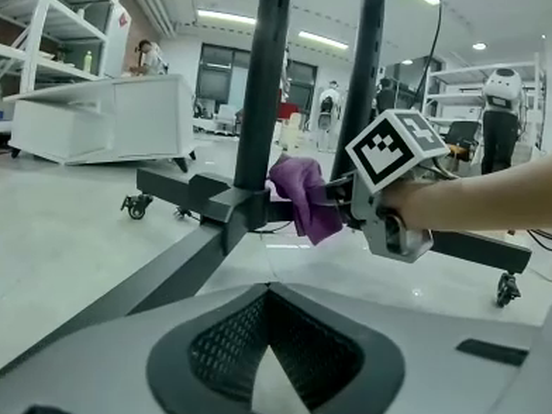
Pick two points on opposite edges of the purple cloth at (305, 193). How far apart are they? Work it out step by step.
True size ~ 15.0 cm
Edges: (286, 156), (327, 236)
Size in the image = sqrt((327 - 286)**2 + (236 - 156)**2) = 90 px
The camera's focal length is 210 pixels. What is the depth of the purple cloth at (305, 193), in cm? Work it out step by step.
Distance from the camera = focal length * true size / size in the image = 210 * 15.0 / 90 = 35.0 cm
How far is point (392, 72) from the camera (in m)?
4.67
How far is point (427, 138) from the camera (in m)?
0.18
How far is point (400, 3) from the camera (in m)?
2.50
